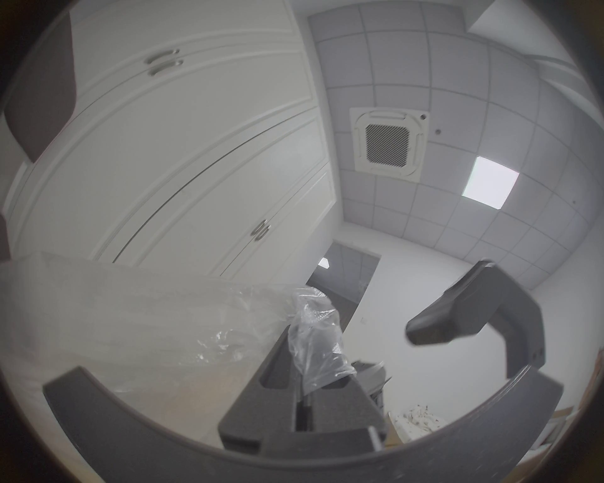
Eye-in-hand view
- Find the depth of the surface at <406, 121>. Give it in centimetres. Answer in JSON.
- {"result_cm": 127}
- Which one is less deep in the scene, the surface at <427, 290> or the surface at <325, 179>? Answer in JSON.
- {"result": "surface at <325, 179>"}
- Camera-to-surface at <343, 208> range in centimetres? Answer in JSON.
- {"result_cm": 300}
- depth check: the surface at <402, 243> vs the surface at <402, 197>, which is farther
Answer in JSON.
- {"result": "surface at <402, 243>"}
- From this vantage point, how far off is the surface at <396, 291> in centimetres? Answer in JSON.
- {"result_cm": 217}
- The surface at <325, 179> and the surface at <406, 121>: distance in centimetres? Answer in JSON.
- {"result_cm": 122}
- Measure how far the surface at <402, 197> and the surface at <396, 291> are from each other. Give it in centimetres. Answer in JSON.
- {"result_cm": 138}
